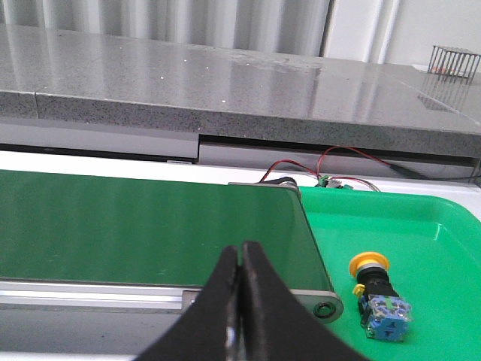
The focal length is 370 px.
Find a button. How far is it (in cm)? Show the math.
Pixel: (378, 293)
Edge pixels: (370, 251), (392, 342)
Apparent size = √((392 - 370)² + (342 - 251)²) = 94 px
Real size ≈ 8.1 cm
Depth = focal length × real size / apparent size = 370 × 8.1 / 94 = 31.9 cm
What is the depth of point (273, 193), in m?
0.386
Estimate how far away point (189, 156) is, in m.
0.585
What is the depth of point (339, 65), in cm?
101.9
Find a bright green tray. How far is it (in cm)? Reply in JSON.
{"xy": [429, 226], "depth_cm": 48.5}
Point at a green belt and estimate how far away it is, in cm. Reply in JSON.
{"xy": [142, 226], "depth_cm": 31.5}
